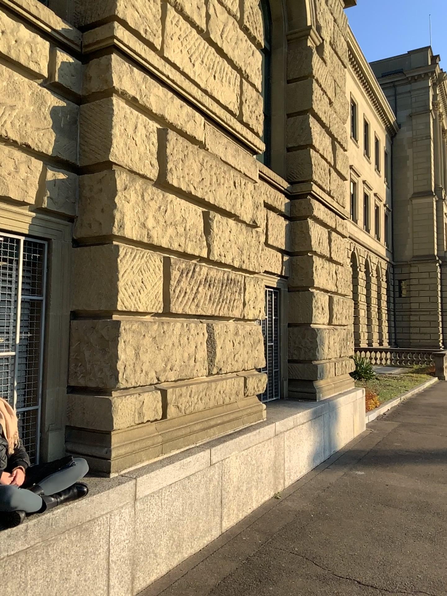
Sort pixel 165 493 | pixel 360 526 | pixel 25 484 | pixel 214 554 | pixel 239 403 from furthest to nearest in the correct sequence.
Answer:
pixel 239 403
pixel 360 526
pixel 214 554
pixel 165 493
pixel 25 484

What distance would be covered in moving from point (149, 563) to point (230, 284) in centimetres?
243

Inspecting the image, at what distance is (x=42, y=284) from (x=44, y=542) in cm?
156

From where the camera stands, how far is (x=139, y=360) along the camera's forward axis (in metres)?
3.40

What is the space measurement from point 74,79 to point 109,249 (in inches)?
49.4

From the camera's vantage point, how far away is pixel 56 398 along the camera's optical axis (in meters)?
3.32

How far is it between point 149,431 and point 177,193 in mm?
1845

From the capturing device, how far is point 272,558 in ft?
11.9

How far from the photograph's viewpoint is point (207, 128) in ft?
14.8

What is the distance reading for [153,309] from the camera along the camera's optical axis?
3.58 meters

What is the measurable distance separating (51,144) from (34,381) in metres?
1.57

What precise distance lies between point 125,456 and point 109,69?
2653mm

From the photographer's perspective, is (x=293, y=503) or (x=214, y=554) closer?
(x=214, y=554)

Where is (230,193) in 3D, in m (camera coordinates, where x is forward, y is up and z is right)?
(4.90, 0.97, 0.08)

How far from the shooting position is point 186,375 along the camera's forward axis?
394cm

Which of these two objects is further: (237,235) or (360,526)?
(237,235)

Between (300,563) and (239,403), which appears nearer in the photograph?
(300,563)

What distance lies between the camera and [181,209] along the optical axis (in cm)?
403

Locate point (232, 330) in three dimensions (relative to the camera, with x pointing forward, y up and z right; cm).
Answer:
(467, -37, 10)

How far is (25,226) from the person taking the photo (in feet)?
10.3

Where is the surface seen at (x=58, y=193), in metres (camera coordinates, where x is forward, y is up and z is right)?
(3.29, 0.65, -1.09)

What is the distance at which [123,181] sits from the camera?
11.1 ft

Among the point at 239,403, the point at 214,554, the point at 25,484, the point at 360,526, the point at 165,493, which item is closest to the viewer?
the point at 25,484
